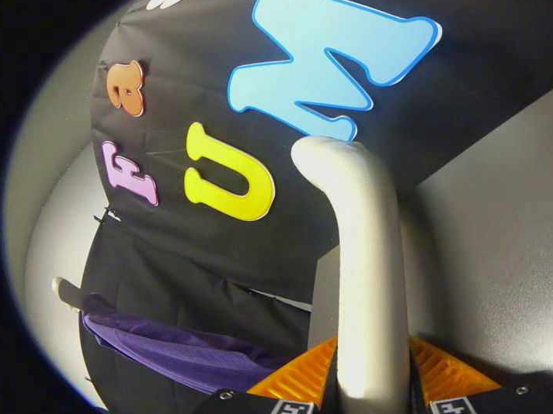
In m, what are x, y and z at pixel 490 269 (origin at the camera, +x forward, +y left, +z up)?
(0.095, -0.110, -0.037)

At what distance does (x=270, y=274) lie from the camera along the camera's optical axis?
3.179 ft

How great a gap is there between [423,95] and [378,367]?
0.414 metres

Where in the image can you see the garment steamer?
[364,267]

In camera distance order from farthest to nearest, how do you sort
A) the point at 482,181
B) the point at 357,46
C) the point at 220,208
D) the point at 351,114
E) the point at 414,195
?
the point at 220,208
the point at 351,114
the point at 357,46
the point at 414,195
the point at 482,181

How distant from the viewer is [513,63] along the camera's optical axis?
0.188m

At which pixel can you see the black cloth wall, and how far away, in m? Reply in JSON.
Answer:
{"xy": [239, 267], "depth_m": 1.028}

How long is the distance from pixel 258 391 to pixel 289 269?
0.839 meters

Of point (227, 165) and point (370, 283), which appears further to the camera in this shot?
point (227, 165)

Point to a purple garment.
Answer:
[178,353]

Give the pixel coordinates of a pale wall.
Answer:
[60,250]

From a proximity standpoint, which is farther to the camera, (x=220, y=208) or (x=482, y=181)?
(x=220, y=208)

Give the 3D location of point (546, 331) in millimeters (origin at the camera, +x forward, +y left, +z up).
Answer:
(47, -108, -62)

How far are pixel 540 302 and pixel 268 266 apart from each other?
921 mm

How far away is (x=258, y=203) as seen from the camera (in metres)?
0.715

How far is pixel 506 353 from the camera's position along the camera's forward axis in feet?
0.206

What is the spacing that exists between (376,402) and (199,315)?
118.0 centimetres

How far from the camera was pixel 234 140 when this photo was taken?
584 millimetres

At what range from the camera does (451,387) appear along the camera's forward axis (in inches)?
2.27

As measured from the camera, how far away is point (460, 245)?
127 millimetres

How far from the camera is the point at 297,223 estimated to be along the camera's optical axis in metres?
0.708
